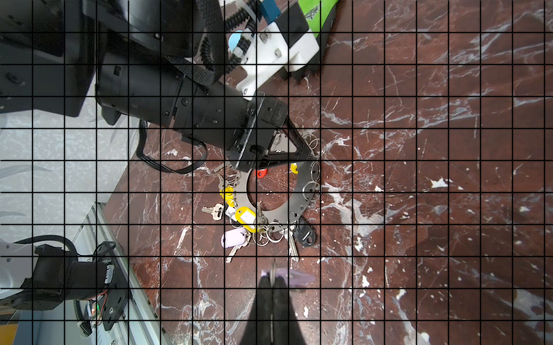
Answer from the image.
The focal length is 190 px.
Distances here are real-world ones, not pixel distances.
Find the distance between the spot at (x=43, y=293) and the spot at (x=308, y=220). 42.9 centimetres or so.
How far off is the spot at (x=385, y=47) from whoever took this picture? It's roughly 26.1 centimetres from the lens.
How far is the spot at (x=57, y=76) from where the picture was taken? It's about 11.2 centimetres away.
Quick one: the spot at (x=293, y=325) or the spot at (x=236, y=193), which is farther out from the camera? I think the spot at (x=236, y=193).
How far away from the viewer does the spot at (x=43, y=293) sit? It's roughly 30.6 centimetres from the lens.
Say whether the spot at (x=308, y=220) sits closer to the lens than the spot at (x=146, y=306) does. Yes.
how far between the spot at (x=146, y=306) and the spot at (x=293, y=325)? Close to 38.5 centimetres.
